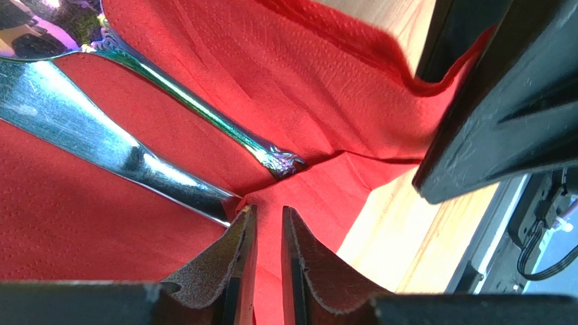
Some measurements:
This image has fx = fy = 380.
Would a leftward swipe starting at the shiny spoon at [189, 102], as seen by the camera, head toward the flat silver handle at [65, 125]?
yes
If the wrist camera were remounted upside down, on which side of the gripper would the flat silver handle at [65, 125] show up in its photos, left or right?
right
